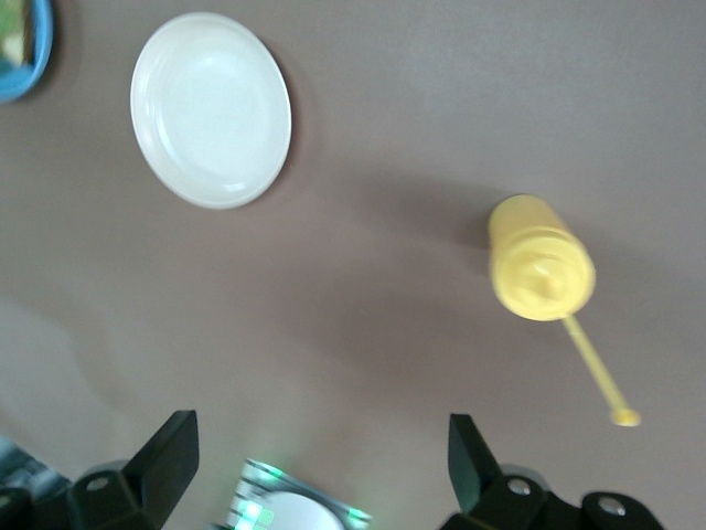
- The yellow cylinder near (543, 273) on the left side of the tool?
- No
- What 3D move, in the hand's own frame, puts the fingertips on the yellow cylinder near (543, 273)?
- Right: 13.5 cm; up: 4.2 cm; forward: 12.1 cm
